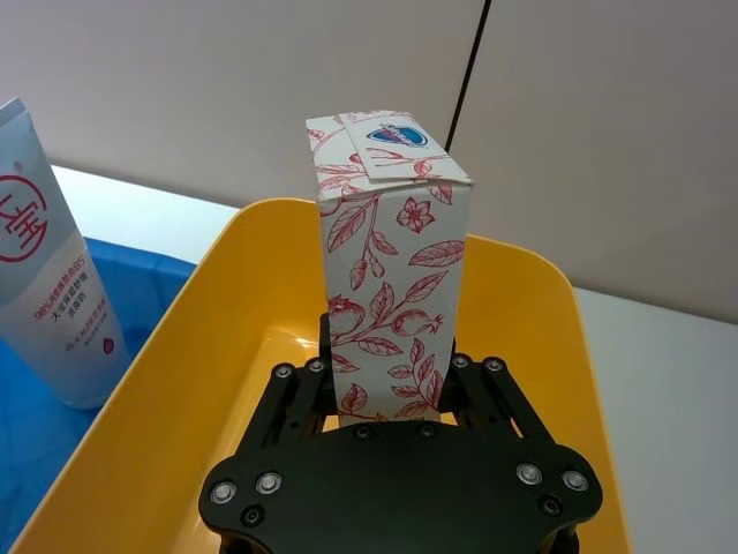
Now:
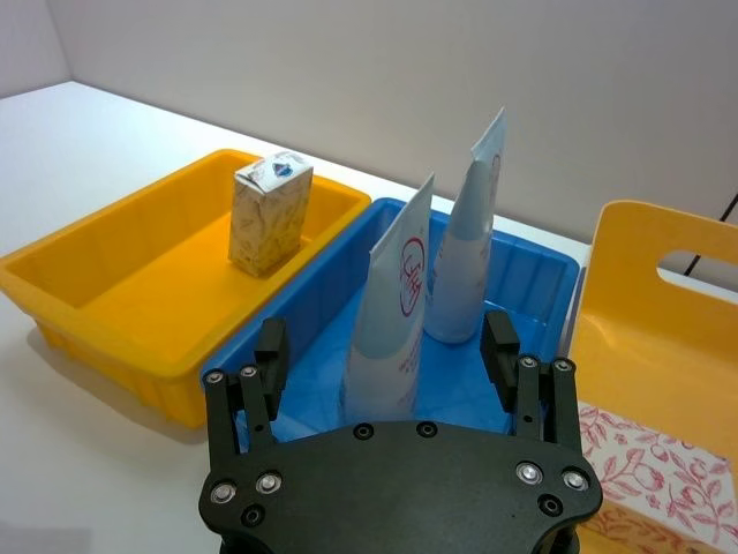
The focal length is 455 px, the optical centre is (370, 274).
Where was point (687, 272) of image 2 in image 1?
hidden
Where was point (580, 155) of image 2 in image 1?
[275, 116]
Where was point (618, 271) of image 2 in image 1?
[292, 270]
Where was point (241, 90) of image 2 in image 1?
out of view
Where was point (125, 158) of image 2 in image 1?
out of view
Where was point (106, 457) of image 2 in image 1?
out of view
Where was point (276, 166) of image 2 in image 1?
out of view
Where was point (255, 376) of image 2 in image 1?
on the gripper
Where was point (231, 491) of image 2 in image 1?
on the gripper
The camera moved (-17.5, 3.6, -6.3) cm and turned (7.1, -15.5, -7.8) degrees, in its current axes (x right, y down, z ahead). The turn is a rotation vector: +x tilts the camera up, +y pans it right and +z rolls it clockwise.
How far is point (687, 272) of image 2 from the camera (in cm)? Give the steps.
In image 1: hidden, so can't triangulate
Depth by eye ~ 48.2 cm
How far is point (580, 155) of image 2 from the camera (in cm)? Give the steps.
In image 1: (275, 116)
Lens distortion: small
Corrected for the turn = (275, 116) rotated by (-7.1, 15.5, 7.8) degrees = (418, 176)
Parallax in x = 418 - 580 = -162 px
Pixels from centre = 418 - 370 = 48 px
Depth = (focal length * move right - pixels from centre * move ahead) / parallax = (455 * (-17.5) - 48 * (-6.3)) / (-162) = (-7962.5 - (-302.4)) / (-162) = -7660.1 / (-162) = 47.3 cm
